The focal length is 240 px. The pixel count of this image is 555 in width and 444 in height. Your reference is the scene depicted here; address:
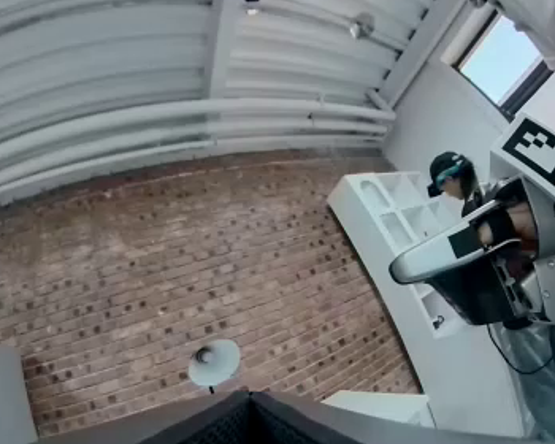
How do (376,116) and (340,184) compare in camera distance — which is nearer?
(340,184)

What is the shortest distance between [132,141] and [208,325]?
118.9cm

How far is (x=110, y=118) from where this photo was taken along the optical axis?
3.721 feet

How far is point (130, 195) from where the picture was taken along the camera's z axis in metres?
1.39

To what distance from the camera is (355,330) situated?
140.0 centimetres

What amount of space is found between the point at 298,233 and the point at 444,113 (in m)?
1.80

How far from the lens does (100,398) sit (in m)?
0.70

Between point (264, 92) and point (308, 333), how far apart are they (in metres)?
1.79

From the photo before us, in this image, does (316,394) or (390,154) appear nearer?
(316,394)

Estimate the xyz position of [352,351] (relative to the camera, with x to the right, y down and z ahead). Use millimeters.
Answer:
(484, 767, 1307)

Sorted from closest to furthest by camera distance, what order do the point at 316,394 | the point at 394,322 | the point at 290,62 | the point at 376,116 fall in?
the point at 316,394, the point at 394,322, the point at 290,62, the point at 376,116

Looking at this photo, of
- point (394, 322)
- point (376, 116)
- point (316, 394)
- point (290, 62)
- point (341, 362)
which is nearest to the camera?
point (316, 394)

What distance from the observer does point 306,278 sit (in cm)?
149.9

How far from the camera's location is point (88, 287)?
96.4cm

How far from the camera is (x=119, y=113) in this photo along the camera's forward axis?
1.17m

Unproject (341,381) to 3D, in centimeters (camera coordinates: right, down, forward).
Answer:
(39.9, 89.1, 117.0)

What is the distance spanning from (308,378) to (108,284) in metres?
1.19

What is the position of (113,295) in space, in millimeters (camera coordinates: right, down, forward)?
(-830, 346, 998)

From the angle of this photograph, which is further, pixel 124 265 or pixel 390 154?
pixel 390 154

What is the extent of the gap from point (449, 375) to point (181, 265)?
6.035 ft

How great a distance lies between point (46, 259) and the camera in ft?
3.11

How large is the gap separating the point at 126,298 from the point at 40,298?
0.47m

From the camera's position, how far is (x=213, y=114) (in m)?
1.63
